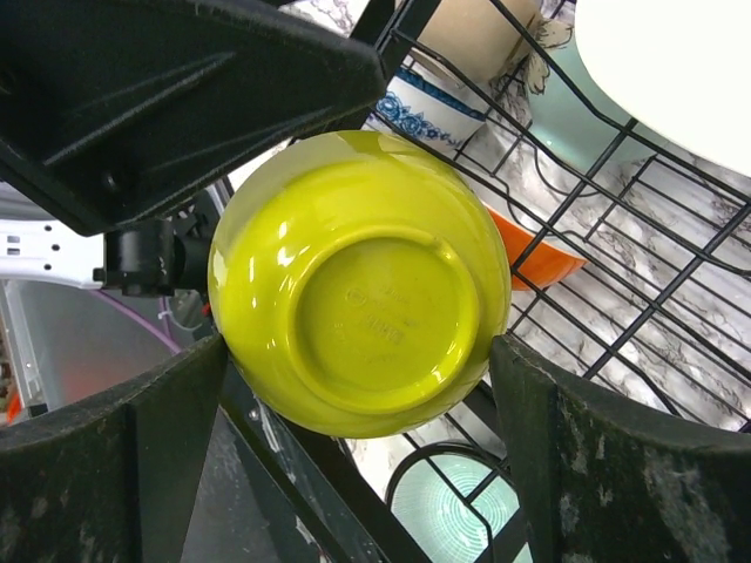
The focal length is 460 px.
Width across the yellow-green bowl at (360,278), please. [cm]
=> 9.0 cm
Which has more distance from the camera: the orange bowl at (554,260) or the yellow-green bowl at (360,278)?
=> The orange bowl
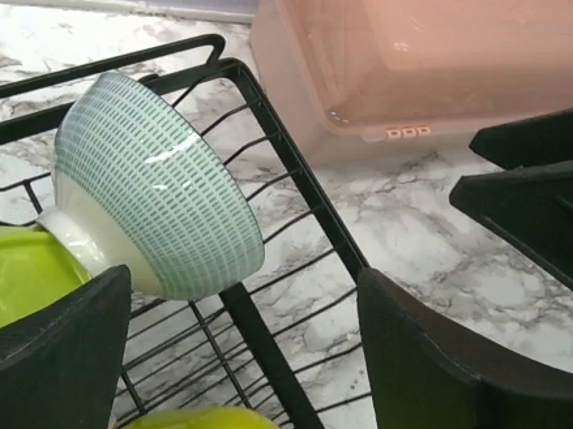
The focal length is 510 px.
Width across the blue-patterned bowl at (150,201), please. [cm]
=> 6.7 cm
